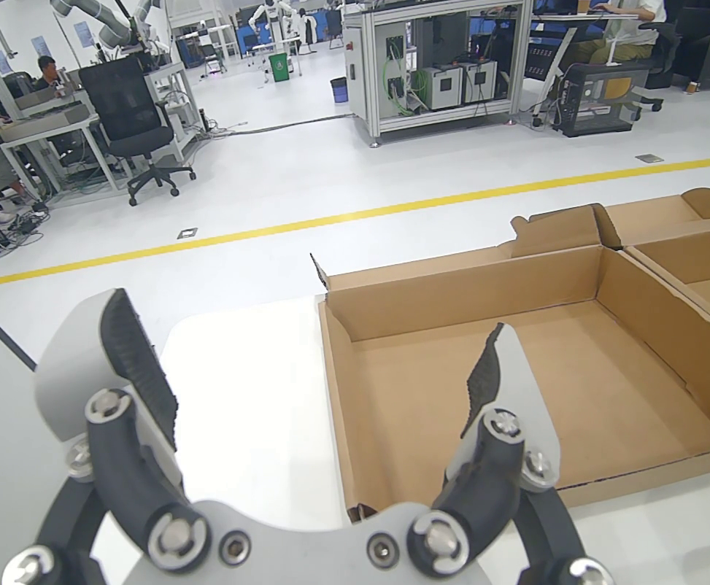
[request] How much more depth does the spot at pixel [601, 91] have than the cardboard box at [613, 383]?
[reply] around 2.33 meters
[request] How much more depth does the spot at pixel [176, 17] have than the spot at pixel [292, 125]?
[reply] around 1.22 meters
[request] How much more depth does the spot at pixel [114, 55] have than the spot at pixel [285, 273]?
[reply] around 1.32 meters
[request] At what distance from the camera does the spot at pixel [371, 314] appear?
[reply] around 0.40 meters
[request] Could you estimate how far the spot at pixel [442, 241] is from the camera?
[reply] around 1.86 meters
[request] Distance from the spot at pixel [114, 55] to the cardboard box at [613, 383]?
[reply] around 4.47 meters
